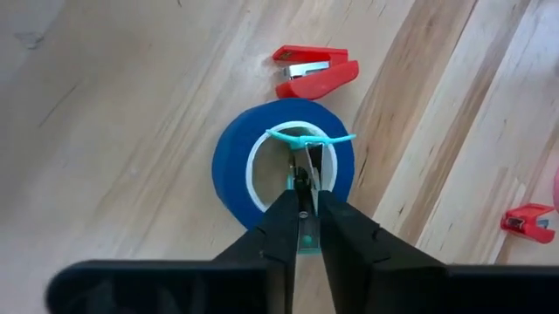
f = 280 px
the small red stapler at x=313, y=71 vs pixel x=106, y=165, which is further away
the small red stapler at x=313, y=71
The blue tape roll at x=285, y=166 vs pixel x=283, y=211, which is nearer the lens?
pixel x=283, y=211
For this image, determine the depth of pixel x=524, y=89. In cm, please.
about 22.9 centimetres
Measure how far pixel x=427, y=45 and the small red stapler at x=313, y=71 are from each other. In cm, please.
about 9.7 centimetres
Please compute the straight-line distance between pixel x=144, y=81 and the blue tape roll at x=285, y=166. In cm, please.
about 7.6 centimetres
